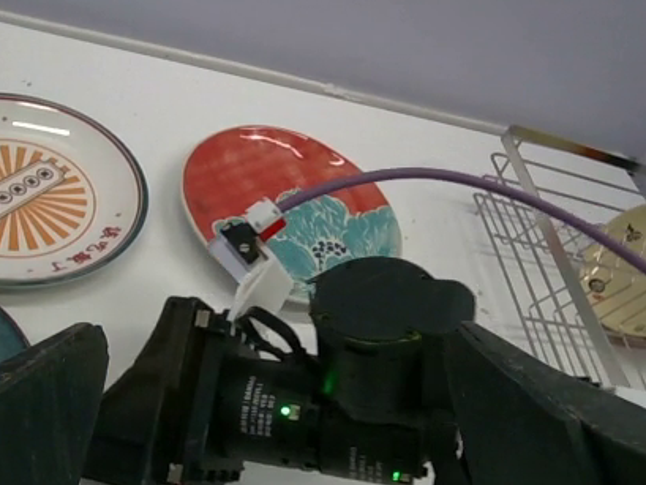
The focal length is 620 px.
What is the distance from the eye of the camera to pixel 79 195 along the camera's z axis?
1.629 ft

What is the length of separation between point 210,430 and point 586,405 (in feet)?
0.812

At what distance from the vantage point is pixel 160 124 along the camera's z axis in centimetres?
60.4

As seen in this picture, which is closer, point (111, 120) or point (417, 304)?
point (417, 304)

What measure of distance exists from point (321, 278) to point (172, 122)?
386 millimetres

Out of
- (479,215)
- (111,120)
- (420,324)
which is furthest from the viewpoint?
(479,215)

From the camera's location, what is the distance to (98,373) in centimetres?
14.4

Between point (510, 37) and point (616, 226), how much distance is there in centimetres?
27.9

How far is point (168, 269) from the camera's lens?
0.492m

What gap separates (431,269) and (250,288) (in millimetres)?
313

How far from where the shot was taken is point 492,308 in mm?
623

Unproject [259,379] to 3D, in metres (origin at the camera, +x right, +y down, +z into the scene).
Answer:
(-0.033, 0.071, 0.317)

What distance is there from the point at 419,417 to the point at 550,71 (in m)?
0.707

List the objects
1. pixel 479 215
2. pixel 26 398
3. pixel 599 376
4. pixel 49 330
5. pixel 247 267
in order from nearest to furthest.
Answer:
pixel 26 398 < pixel 247 267 < pixel 49 330 < pixel 599 376 < pixel 479 215

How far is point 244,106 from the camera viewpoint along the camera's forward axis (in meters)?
0.678

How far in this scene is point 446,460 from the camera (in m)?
0.278

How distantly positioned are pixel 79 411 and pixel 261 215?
0.250 meters

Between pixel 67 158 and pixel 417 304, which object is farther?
pixel 67 158

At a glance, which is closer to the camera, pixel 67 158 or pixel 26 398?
pixel 26 398

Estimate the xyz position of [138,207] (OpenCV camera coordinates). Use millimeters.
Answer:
(-149, -28, 495)

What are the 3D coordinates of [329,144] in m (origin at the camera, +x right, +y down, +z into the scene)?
(0.007, -0.109, 0.697)

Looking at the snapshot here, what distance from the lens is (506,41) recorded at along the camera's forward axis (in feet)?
2.651

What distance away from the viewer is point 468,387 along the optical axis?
0.442 ft
